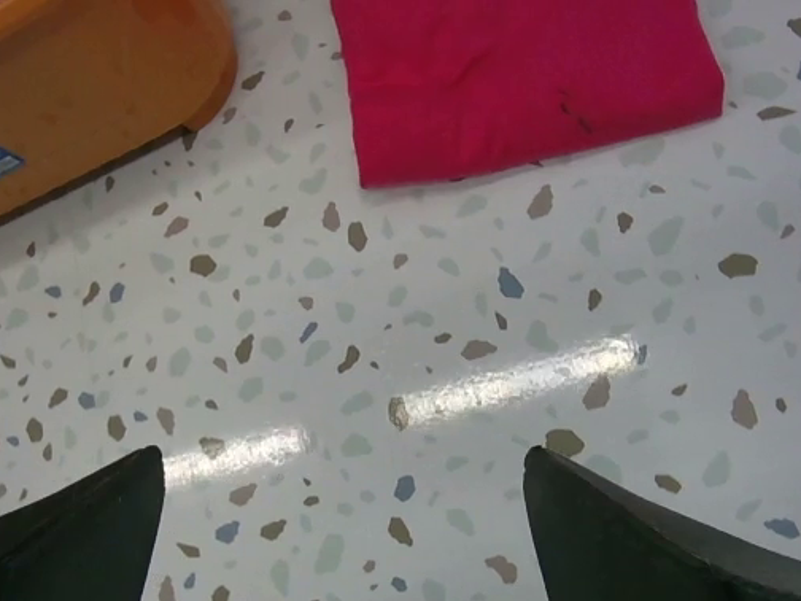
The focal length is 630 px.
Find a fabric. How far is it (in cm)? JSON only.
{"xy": [468, 85], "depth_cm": 36.0}
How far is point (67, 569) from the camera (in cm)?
9.8
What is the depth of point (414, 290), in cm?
39.2
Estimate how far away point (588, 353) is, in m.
0.357
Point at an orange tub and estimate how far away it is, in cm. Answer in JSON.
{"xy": [43, 88], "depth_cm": 35.3}
